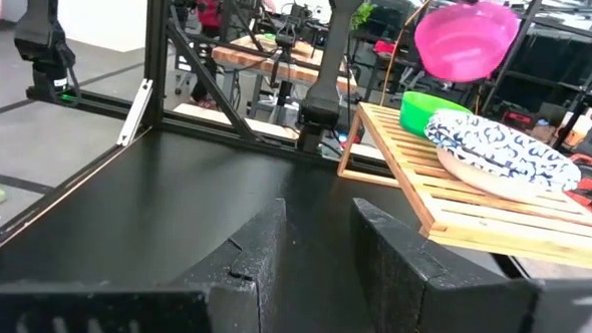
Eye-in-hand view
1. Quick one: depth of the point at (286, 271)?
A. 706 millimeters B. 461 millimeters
B. 461 millimeters
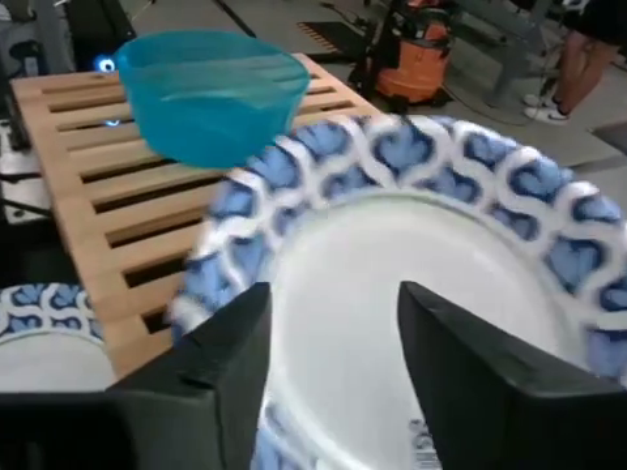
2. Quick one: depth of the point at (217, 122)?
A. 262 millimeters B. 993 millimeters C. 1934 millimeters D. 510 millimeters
A. 262 millimeters
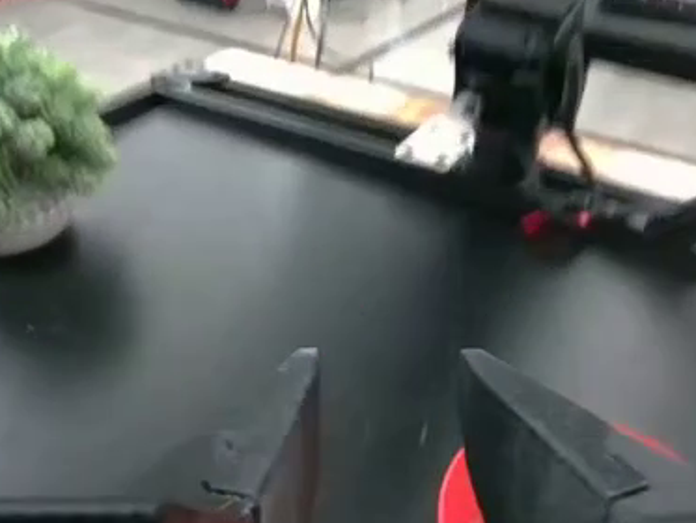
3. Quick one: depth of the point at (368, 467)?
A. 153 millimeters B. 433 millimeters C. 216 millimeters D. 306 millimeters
D. 306 millimeters
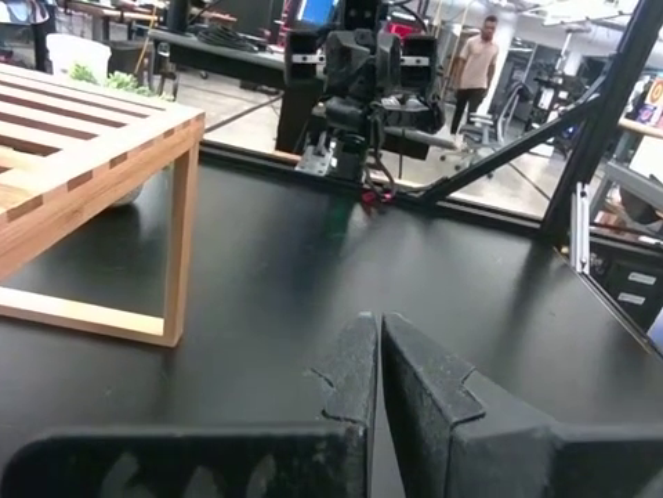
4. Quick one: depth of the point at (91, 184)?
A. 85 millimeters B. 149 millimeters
B. 149 millimeters
